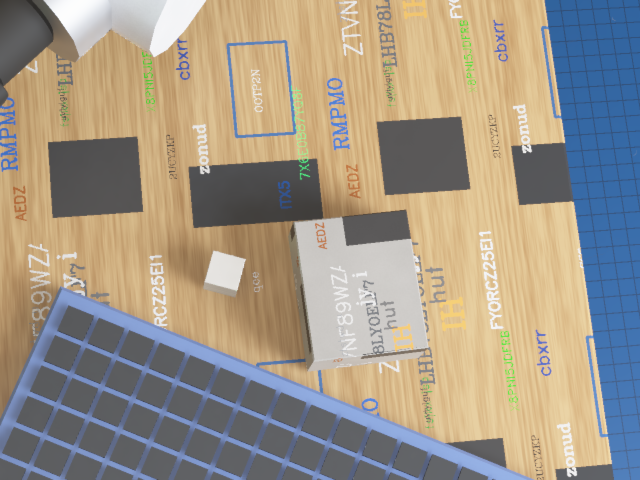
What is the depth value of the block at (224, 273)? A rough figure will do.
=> Roughly 90 cm
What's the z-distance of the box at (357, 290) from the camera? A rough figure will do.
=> Roughly 89 cm
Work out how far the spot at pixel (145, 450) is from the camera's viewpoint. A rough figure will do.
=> Roughly 88 cm
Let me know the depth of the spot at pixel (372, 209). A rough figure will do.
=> Roughly 94 cm
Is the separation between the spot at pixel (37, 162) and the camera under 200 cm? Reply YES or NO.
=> YES
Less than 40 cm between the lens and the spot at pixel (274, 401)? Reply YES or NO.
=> NO
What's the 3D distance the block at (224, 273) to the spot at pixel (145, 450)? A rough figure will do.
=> Roughly 11 cm
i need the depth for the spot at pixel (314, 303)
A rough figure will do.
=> Roughly 89 cm
